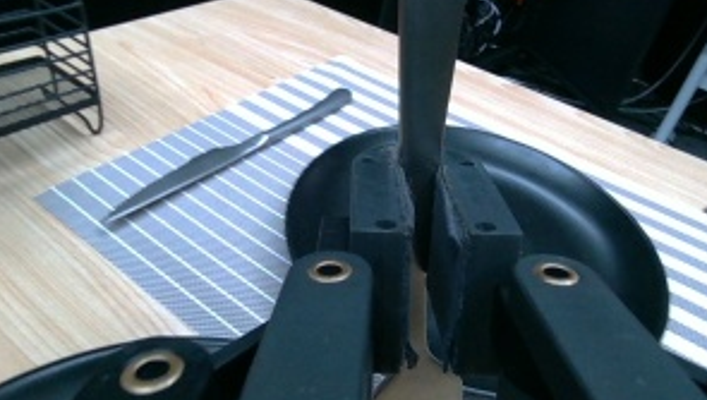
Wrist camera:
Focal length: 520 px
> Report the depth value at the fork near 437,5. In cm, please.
Around 7.5 centimeters.
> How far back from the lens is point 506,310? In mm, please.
Its depth is about 73 millimeters.
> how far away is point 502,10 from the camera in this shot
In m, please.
That's 1.802 meters.
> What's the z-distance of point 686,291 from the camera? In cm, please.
Roughly 30.9 centimeters from the viewpoint.
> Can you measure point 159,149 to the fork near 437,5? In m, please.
Roughly 0.320 meters.
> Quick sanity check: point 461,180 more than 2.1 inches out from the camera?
Yes
